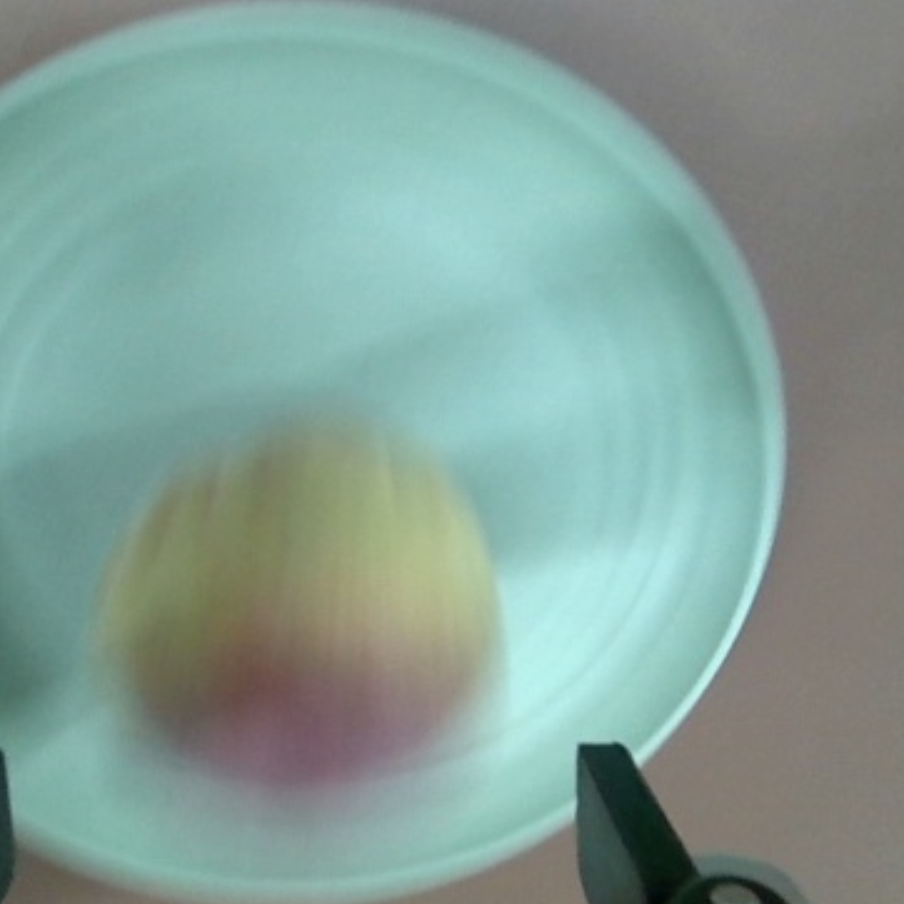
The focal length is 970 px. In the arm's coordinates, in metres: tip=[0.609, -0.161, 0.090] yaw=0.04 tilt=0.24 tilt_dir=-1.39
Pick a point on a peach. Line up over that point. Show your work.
Peach: at (300, 625)
Where the gripper would land: (298, 581)
Error right in the image ~ 0.001 m
Error up in the image ~ -0.009 m
Image right, in the arm's axes = (cos(yaw), sin(yaw)) = (cos(0.04), sin(0.04)) = (0.999, 0.040)
Image up, in the arm's axes = (-sin(yaw), cos(yaw)) = (-0.040, 0.999)
Move = error right * image right + error up * image up = 0.001 * (0.999, 0.040) + (-0.009) * (-0.040, 0.999) = (0.001, -0.009) m
Target = tip + move = (0.609, -0.161) + (0.001, -0.009) = (0.610, -0.170) m
Distance to move = sqrt(0.001**2 + (-0.009)**2) = 0.009 m
Lined up already (within 0.02 m)? 0.009 < 0.02, so yes
